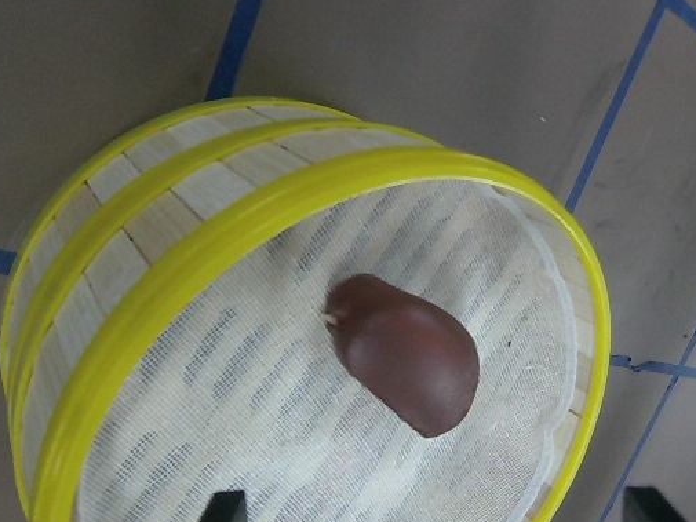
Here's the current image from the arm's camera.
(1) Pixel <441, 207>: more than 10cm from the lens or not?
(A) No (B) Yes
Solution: (B)
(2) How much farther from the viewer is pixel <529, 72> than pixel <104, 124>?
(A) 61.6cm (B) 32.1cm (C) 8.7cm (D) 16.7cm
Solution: (C)
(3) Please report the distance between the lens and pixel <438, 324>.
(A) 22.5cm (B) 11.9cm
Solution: (A)
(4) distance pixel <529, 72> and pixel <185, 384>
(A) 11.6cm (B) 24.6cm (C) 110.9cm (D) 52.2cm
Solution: (B)
